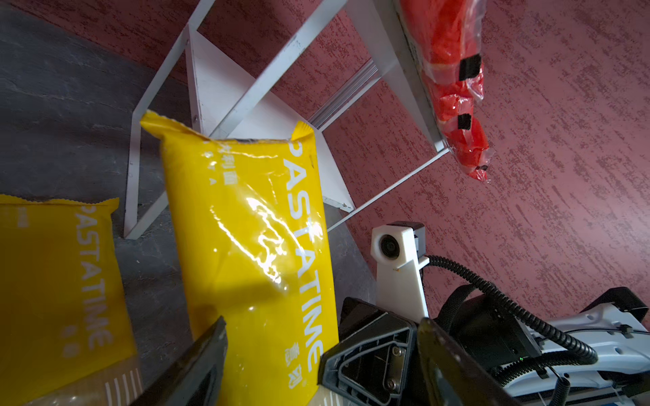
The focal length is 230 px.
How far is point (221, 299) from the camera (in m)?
0.10
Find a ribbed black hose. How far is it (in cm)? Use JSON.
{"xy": [563, 385], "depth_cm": 24.6}
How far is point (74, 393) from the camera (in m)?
0.16
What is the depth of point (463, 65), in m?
0.14
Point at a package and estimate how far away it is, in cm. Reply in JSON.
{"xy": [242, 188], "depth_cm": 10.4}
